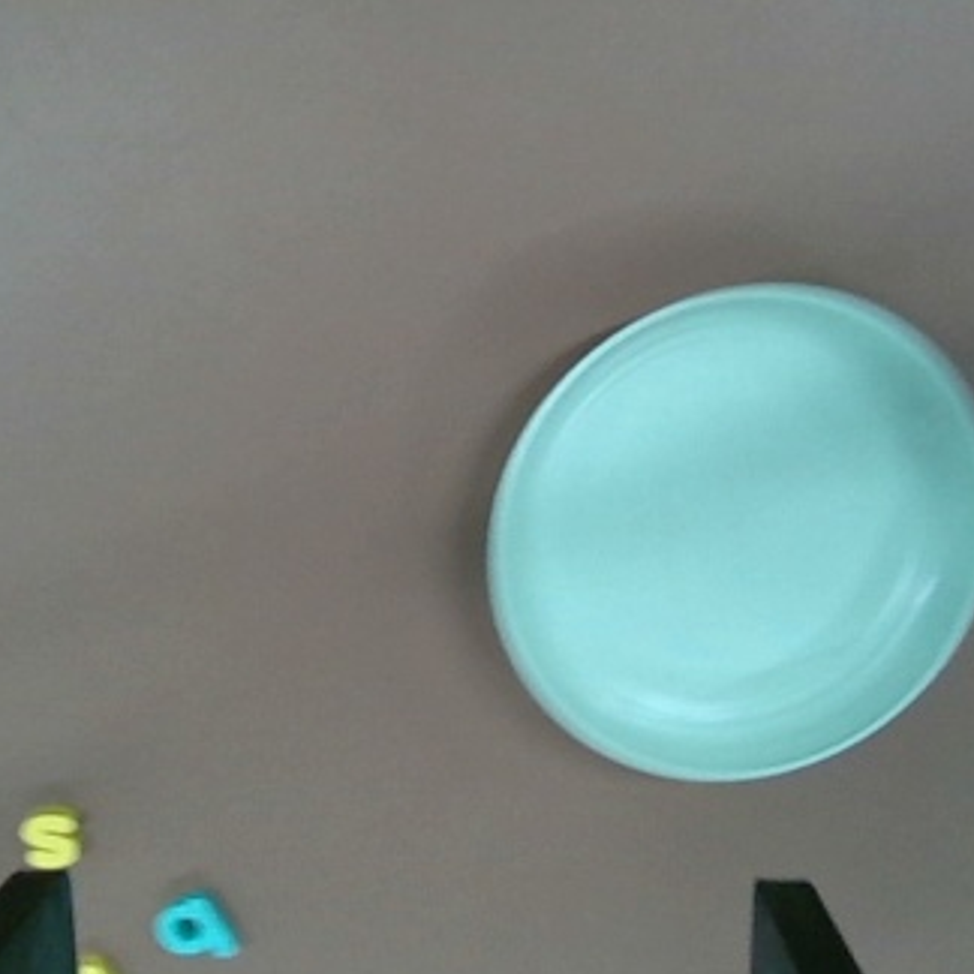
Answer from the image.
I need the distance from the fingertips to the blue plate located at (744, 539). No need to be exact. Tell me briefly.
0.33 m.

